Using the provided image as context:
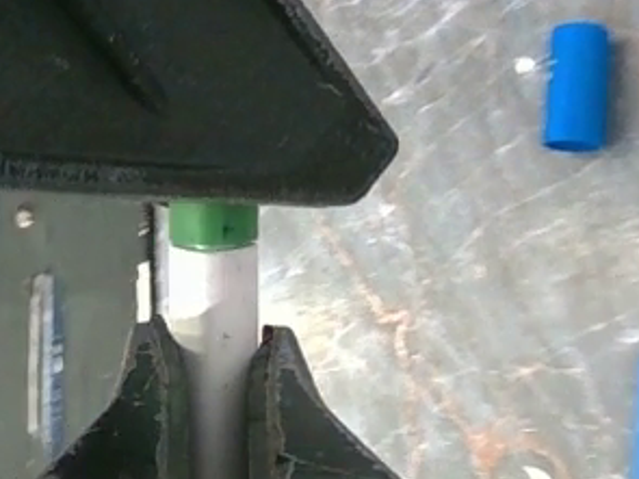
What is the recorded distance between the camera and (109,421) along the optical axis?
0.10m

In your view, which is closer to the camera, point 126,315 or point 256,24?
point 256,24

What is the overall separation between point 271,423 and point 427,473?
0.17 metres

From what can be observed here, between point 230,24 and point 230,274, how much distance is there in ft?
0.11

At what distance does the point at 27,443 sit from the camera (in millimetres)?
394

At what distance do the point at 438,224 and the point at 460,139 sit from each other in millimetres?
25

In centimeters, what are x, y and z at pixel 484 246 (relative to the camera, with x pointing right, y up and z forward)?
(4.5, -0.2, 26.5)

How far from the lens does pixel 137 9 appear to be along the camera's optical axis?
0.349 ft

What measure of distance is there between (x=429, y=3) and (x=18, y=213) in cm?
22.5

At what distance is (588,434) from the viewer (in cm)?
23.8

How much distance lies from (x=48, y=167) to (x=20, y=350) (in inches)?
12.98

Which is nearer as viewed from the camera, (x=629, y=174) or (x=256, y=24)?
(x=256, y=24)

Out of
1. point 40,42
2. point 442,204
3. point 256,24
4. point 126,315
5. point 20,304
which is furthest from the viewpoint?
point 20,304

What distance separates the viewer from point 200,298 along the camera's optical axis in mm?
126

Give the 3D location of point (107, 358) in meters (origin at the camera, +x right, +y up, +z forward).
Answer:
(-0.086, -0.048, 0.370)

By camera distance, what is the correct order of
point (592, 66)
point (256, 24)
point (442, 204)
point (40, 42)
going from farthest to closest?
point (442, 204), point (592, 66), point (256, 24), point (40, 42)

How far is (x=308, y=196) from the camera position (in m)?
0.13

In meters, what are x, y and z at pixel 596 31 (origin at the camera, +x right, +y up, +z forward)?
(0.069, 0.052, 0.242)

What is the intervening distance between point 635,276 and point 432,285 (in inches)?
2.34

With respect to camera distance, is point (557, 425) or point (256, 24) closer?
point (256, 24)

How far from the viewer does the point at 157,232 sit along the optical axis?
0.36m

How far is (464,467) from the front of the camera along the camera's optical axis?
259mm

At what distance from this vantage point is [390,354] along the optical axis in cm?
28.0
